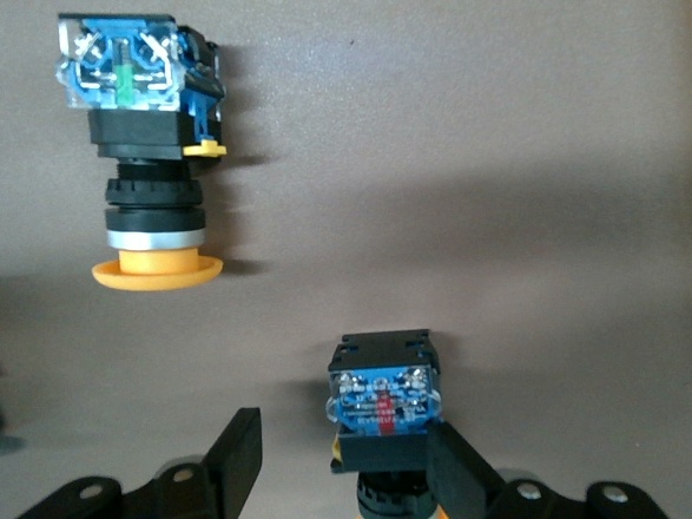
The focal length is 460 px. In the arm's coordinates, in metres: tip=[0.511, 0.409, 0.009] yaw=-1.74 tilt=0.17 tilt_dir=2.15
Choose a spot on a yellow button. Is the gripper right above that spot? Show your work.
Yellow button: pixel (382, 418)
Spot straight below the gripper: (350, 432)
Gap right in the picture ~ 0.014 m
Gap up in the picture ~ 0.018 m
Picture right, in the arm's axes = (cos(yaw), sin(yaw)) = (cos(-1.74), sin(-1.74)) = (-0.168, -0.986)
Picture up, in the arm's axes = (-sin(yaw), cos(yaw)) = (0.986, -0.168)
Move = gap right * picture right + gap up * picture up = 0.014 * (-0.168, -0.986) + 0.018 * (0.986, -0.168) = (0.015, -0.017) m
New position = tip + move = (0.511, 0.409) + (0.015, -0.017) = (0.526, 0.392) m
Distance to move = sqrt(0.015**2 + (-0.017)**2) = 0.023 m
Lined up (within 0.02 m)? 0.023 >= 0.02, so no
